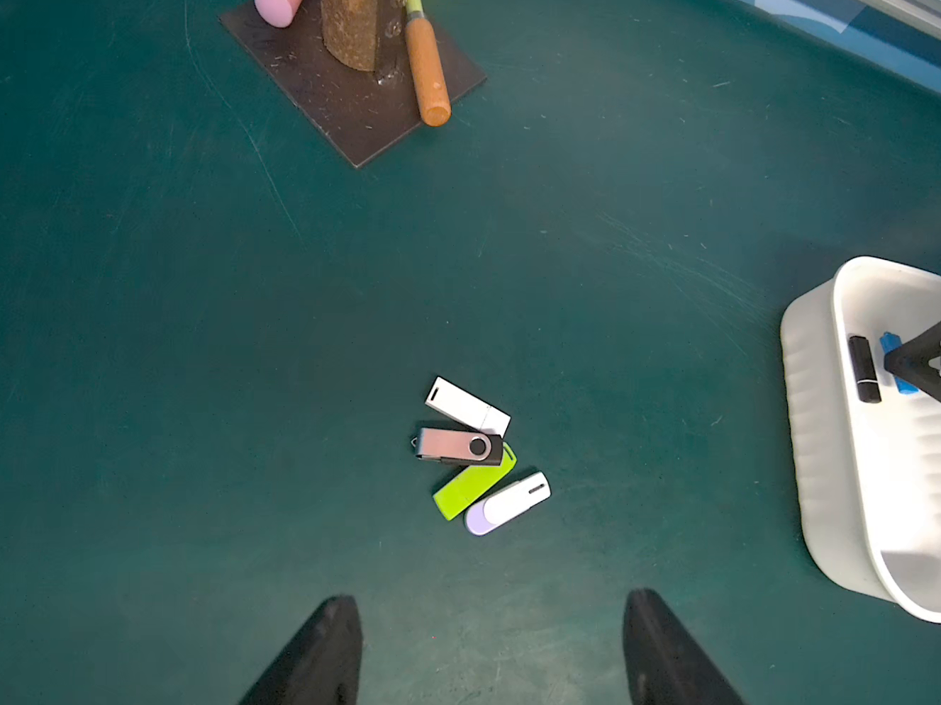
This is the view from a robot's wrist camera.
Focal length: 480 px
Give the straight-line distance between the loose drives seen at (471,458) and the tool tip. Measure in cm. Digits only. 20.4
